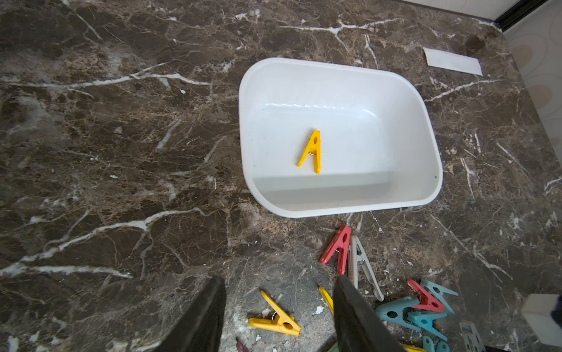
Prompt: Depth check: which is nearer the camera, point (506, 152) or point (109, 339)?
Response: point (109, 339)

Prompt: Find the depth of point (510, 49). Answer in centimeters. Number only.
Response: 48.4

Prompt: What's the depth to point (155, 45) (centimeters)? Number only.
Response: 25.3

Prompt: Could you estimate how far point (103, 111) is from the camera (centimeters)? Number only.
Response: 22.0

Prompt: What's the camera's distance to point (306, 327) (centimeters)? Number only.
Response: 22.2

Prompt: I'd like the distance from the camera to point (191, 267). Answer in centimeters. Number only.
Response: 20.7

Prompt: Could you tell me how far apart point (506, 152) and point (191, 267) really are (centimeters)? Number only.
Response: 58.6

